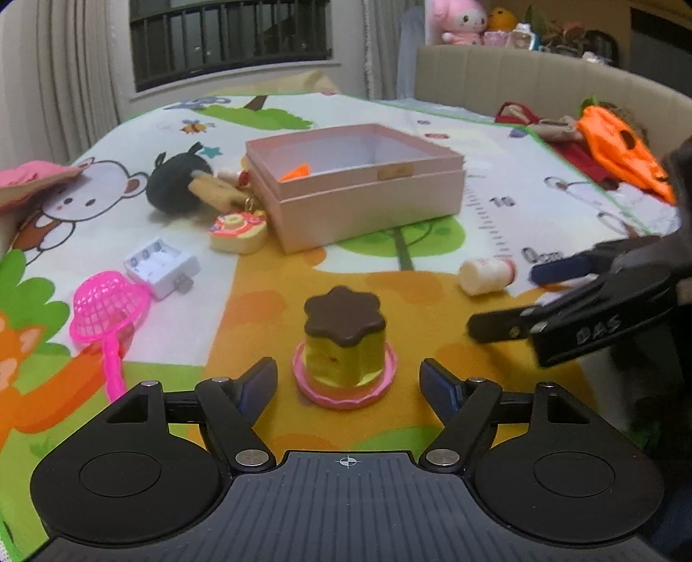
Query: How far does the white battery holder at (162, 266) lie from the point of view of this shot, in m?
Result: Approx. 0.245 m.
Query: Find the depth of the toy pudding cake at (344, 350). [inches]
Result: Approx. 5.0 in.
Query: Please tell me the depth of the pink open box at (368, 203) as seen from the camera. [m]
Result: Approx. 0.282 m.
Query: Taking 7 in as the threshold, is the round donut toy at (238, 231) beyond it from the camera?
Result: Yes.
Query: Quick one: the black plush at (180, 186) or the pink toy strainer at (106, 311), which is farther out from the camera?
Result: The black plush.
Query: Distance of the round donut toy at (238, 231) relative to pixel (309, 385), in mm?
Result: Approx. 172 mm.
